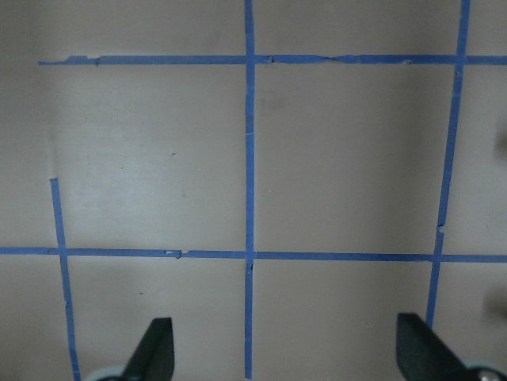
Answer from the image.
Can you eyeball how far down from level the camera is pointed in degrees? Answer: ~76°
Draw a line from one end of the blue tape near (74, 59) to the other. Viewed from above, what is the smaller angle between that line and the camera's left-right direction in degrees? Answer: ~0°
